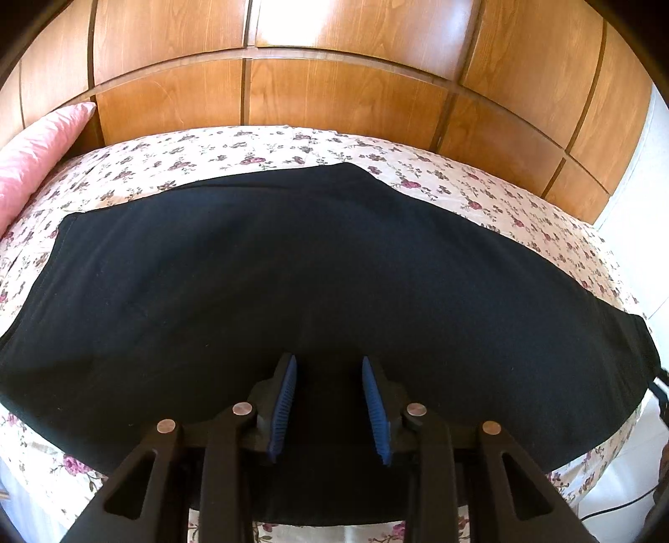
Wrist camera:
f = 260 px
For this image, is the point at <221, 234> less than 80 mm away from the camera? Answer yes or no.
no
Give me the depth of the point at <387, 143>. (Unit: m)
0.391 m
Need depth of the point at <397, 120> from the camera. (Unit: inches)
15.9 in
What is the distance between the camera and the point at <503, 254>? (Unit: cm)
18.5 cm
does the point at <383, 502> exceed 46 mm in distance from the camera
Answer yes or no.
yes
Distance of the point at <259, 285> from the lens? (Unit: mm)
138 mm
